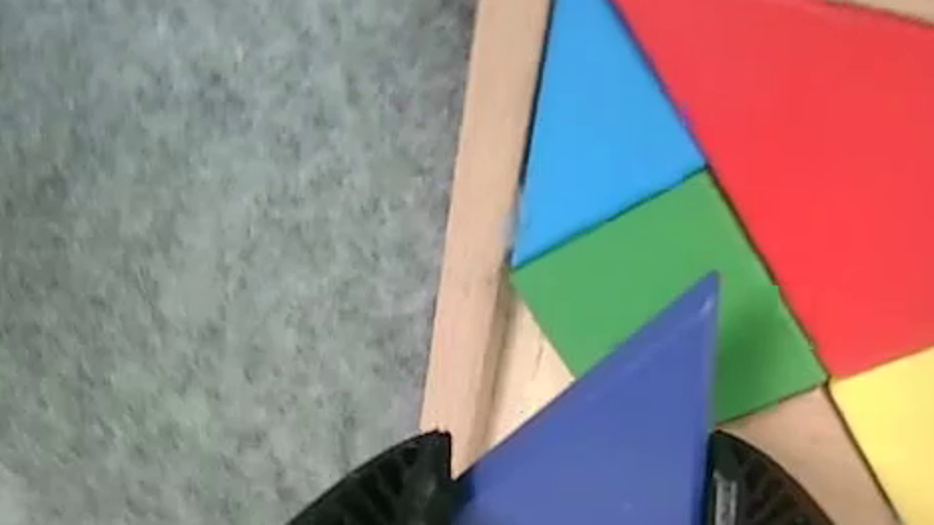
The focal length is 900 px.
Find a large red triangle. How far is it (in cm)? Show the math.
Pixel: (929, 182)
Opposite edges: (828, 368), (912, 23)
Size in the image = sqrt((912 - 828)^2 + (368 - 23)^2) = 355 px
Real size ≈ 5.1 cm
Depth = focal length * real size / size in the image = 900 * 5.1 / 355 = 12.9 cm
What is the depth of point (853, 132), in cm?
12.2
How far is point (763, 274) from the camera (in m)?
0.13
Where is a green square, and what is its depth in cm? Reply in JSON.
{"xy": [605, 282], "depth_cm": 14.1}
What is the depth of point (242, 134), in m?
0.15
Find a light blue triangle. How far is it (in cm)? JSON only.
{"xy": [609, 142], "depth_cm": 13.1}
